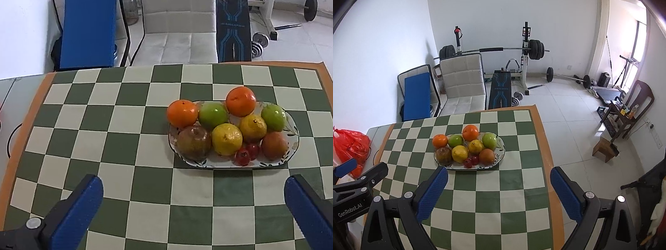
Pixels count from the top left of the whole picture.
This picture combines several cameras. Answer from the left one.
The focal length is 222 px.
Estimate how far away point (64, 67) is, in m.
0.98
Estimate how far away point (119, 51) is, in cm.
111.0
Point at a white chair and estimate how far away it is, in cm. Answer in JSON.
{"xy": [177, 10], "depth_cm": 108.2}
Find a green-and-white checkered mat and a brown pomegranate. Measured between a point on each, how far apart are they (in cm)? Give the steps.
Green-and-white checkered mat: at (154, 212), depth ≈ 38.1 cm
Brown pomegranate: at (194, 142), depth ≈ 39.6 cm
Offset in the image plane ≈ 15.3 cm
Depth offset = 39.6 − 38.1 = 1.5 cm
Straight-line distance = √(offset in the image plane² + depth offset²) = √(15.3² + 1.5²) = 15.4 cm
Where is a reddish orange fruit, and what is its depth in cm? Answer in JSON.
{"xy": [275, 145], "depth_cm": 39.4}
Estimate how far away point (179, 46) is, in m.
1.11
